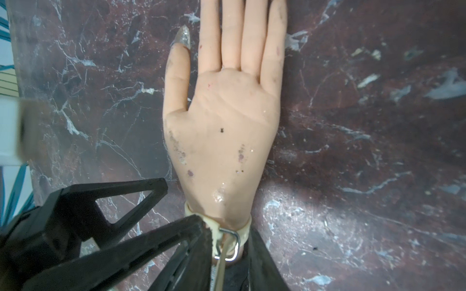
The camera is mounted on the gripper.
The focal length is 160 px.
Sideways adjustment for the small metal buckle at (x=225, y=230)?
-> 0.3 cm left
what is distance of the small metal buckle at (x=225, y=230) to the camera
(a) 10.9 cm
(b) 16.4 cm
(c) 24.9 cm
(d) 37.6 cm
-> a
